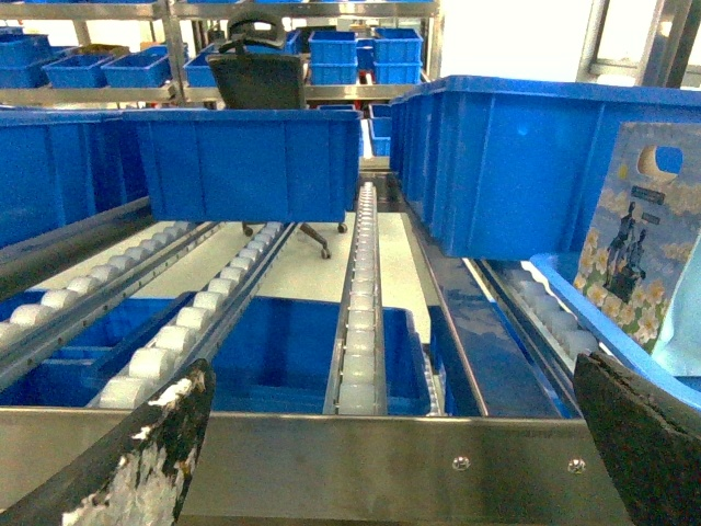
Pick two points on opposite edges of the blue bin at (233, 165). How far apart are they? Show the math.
Physical size ≈ 31.9 cm
Opposite edges: (144, 165), (357, 167)
Size in pixels = √((357 - 144)² + (167 - 165)²) = 213 px
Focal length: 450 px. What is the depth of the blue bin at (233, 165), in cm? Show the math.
Distance from the camera = focal length · physical size / size in pixels = 450 · 31.9 / 213 = 67.4 cm
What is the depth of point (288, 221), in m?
0.71
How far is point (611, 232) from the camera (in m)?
0.33
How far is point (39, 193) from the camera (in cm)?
55.2
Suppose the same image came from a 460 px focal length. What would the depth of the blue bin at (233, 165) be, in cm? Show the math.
Distance from the camera = focal length · physical size / size in pixels = 460 · 31.9 / 213 = 68.9 cm
